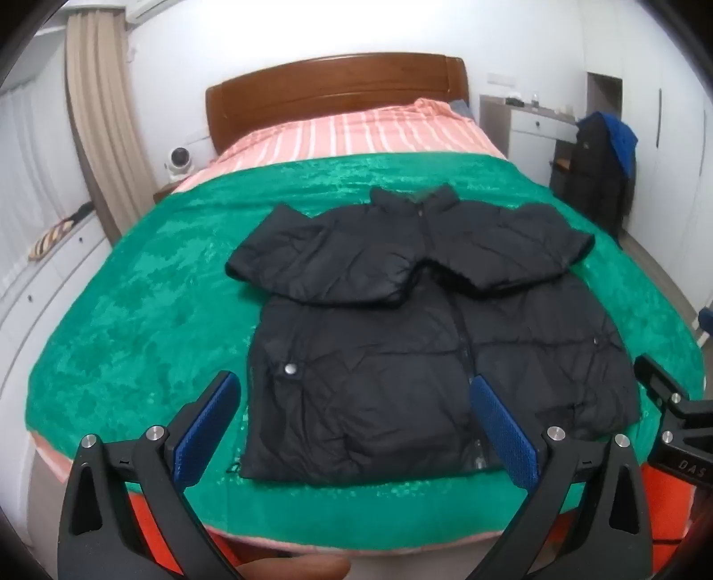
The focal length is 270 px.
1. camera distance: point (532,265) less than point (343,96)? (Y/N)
Y
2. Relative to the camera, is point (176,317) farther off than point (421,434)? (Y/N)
Y
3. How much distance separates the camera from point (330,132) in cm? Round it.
128
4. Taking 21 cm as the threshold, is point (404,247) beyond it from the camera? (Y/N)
Y
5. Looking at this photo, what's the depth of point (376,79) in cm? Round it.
132
